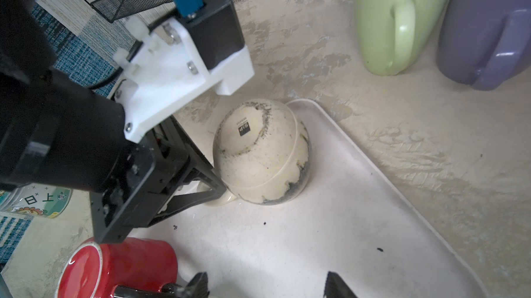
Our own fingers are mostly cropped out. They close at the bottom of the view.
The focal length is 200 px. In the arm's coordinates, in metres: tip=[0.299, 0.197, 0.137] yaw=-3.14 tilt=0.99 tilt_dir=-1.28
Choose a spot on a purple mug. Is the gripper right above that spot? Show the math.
Purple mug: pixel (496, 34)
Spot straight below the gripper: (313, 282)
Error right in the image ≈ 0.171 m
Error up in the image ≈ 0.160 m
Image right, in the arm's axes = (cos(yaw), sin(yaw)) = (cos(-3.14), sin(-3.14)) = (-1.000, -0.002)
Image up, in the arm's axes = (-sin(yaw), cos(yaw)) = (0.002, -1.000)
Move = error right · image right + error up · image up = 0.171 · (-1.000, -0.002) + 0.160 · (0.002, -1.000) = (-0.171, -0.160) m
Target = tip + move = (0.299, 0.197) + (-0.171, -0.160) = (0.128, 0.037) m
Distance to move = √((-0.171)² + (-0.160)²) = 0.234 m
Lined up (within 0.02 m)? 0.234 ≥ 0.02, so no
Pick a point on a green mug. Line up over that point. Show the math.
Green mug: pixel (396, 25)
Spot straight below the gripper: (313, 282)
Error right in the image ≈ 0.104 m
Error up in the image ≈ 0.174 m
Image right, in the arm's axes = (cos(yaw), sin(yaw)) = (cos(-3.14), sin(-3.14)) = (-1.000, -0.002)
Image up, in the arm's axes = (-sin(yaw), cos(yaw)) = (0.002, -1.000)
Move = error right · image right + error up · image up = 0.104 · (-1.000, -0.002) + 0.174 · (0.002, -1.000) = (-0.104, -0.174) m
Target = tip + move = (0.299, 0.197) + (-0.104, -0.174) = (0.195, 0.023) m
Distance to move = √((-0.104)² + (-0.174)²) = 0.203 m
Lined up to begin with (within 0.02 m)? 0.203 ≥ 0.02, so no
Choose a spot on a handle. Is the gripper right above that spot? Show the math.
Handle: pixel (500, 60)
Spot straight below the gripper: (313, 282)
Error right in the image ≈ 0.160 m
Error up in the image ≈ 0.133 m
Image right, in the arm's axes = (cos(yaw), sin(yaw)) = (cos(-3.14), sin(-3.14)) = (-1.000, -0.002)
Image up, in the arm's axes = (-sin(yaw), cos(yaw)) = (0.002, -1.000)
Move = error right · image right + error up · image up = 0.160 · (-1.000, -0.002) + 0.133 · (0.002, -1.000) = (-0.160, -0.133) m
Target = tip + move = (0.299, 0.197) + (-0.160, -0.133) = (0.139, 0.064) m
Distance to move = √((-0.160)² + (-0.133)²) = 0.208 m
Lined up (within 0.02 m)? 0.208 ≥ 0.02, so no
